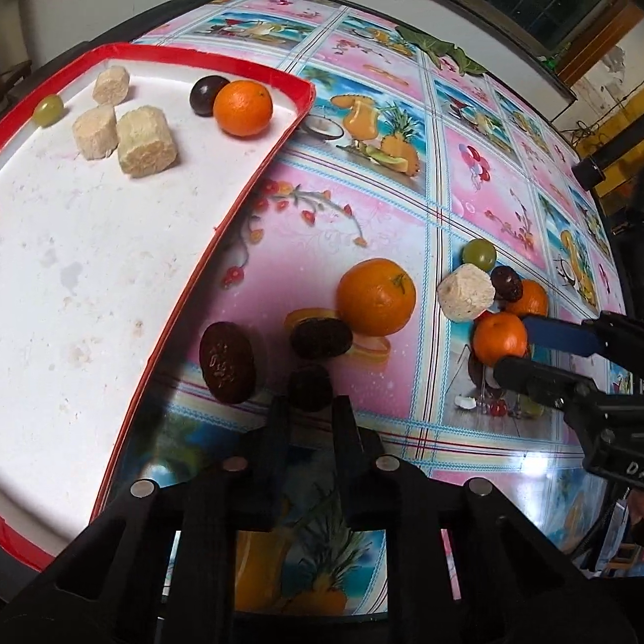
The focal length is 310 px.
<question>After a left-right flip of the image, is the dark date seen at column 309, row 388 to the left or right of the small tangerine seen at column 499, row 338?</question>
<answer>right</answer>
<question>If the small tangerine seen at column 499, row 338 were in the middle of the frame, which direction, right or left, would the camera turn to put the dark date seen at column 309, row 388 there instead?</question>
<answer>left</answer>
